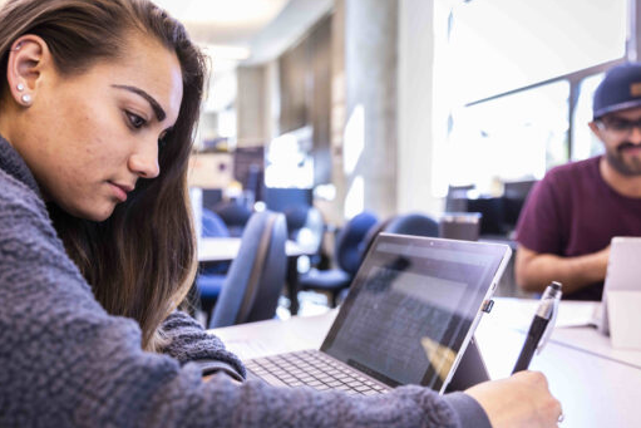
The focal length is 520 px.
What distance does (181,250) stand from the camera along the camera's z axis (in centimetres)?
94

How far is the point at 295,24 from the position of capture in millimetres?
7652

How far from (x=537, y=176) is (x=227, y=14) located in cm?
491

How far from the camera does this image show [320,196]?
6.77 metres

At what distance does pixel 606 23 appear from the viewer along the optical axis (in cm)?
259

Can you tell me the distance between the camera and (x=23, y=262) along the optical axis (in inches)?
14.0

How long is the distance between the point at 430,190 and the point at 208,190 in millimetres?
2096

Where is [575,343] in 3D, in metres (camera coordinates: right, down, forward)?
(0.49, 0.25, 1.01)

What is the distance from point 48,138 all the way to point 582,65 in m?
3.04

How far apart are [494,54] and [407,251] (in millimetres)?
2326

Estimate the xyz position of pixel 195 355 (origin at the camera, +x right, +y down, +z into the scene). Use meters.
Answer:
(-0.16, 0.18, 0.67)

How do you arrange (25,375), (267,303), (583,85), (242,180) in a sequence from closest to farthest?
(25,375) < (267,303) < (583,85) < (242,180)

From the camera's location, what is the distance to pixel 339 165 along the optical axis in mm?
5450

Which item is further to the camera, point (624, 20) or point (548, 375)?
point (624, 20)

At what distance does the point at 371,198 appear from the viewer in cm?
517

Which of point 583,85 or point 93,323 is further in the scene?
point 583,85

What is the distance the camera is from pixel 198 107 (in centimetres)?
90

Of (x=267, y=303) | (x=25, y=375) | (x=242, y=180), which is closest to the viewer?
(x=25, y=375)

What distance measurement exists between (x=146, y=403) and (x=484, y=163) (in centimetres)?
381

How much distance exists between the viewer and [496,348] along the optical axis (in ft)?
3.16

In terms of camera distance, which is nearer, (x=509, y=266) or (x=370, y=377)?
(x=370, y=377)

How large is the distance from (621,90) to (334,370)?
4.85 ft

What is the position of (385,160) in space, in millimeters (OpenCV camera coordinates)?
(655, -542, 5219)
